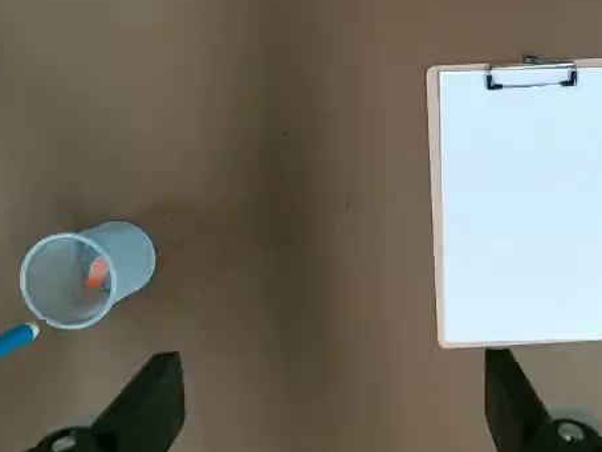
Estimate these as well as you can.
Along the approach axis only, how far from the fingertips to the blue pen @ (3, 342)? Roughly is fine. 239 mm
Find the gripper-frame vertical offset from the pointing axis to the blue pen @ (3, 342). 109 mm down
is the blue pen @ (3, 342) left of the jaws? yes
